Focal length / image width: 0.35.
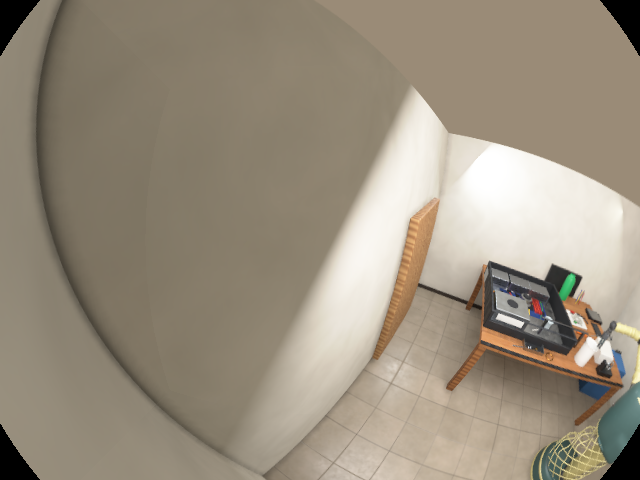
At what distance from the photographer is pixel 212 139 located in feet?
0.956

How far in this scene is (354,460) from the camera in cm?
108.4

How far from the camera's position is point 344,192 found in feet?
2.128

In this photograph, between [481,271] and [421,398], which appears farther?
[481,271]

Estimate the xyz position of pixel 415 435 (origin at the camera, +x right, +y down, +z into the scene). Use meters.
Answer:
(0.804, 1.646, 1.231)

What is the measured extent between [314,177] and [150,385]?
1.946 feet

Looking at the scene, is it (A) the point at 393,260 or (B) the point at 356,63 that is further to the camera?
(A) the point at 393,260

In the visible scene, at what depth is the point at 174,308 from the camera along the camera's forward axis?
314 millimetres

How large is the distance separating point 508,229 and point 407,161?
2.317m

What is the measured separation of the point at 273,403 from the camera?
2.275ft

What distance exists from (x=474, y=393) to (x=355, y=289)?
6.646 ft

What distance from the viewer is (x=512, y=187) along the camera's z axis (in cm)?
201.2

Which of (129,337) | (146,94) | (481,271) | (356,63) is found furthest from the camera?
(481,271)

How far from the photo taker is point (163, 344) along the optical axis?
303 millimetres

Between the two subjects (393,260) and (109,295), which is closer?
(109,295)

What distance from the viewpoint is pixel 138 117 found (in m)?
0.188

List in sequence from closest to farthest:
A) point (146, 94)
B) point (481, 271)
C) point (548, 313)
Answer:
point (146, 94) → point (548, 313) → point (481, 271)

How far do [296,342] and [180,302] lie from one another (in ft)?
1.517

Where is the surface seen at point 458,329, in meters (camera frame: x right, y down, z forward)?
(1.826, 1.180, 2.371)

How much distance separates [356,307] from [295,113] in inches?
36.21

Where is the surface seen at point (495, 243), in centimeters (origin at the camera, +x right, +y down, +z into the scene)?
(237.6, 4.7, 235.6)

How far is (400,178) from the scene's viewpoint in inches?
41.30

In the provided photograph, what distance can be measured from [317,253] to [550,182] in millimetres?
3141
